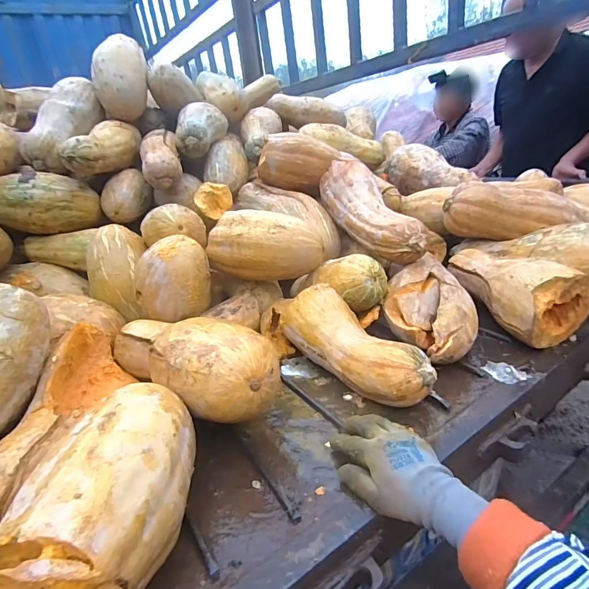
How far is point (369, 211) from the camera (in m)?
0.73
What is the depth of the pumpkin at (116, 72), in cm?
101.7
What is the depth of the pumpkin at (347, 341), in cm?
57.2
